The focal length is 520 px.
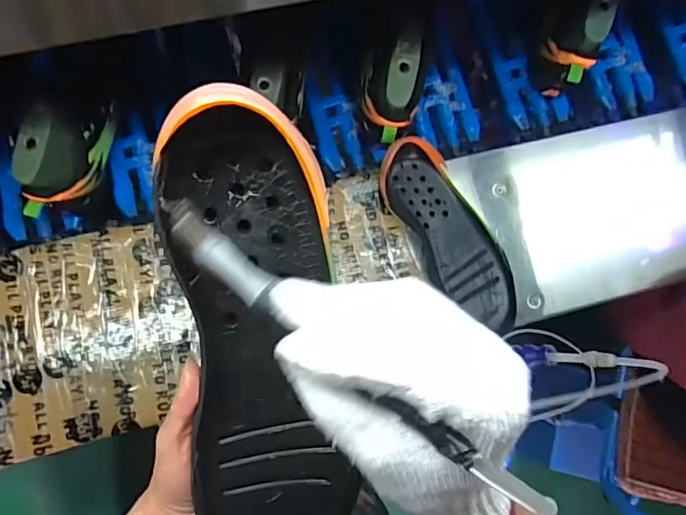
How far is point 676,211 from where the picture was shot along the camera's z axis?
1517mm

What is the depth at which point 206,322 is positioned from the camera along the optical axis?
276 mm

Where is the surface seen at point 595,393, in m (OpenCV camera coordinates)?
(0.276, 0.150, 0.574)

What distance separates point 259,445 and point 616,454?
85.7 cm

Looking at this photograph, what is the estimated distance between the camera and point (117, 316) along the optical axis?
613 mm

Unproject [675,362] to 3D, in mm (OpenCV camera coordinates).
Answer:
(536, 171, 853)

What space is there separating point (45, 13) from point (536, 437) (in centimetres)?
116.8

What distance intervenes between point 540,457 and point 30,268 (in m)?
1.052

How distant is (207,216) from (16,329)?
464 mm

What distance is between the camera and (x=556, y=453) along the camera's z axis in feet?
3.643

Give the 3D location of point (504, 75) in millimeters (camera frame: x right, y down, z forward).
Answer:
(239, -269, 799)

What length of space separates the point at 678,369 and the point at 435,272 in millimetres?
487

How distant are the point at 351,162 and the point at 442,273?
198mm

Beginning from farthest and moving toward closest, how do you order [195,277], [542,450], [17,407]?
[542,450] > [17,407] > [195,277]

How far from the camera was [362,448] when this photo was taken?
0.708 feet

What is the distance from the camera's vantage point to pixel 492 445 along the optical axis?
20.7cm

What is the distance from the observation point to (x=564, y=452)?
1.093 m

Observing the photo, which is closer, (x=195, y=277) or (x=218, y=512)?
(x=195, y=277)

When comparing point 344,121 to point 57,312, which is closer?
point 57,312

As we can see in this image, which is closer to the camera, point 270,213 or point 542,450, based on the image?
point 270,213

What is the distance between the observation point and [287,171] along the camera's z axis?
10.54 inches

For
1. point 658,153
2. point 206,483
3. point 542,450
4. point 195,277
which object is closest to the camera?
point 195,277

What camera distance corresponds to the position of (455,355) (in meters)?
0.228
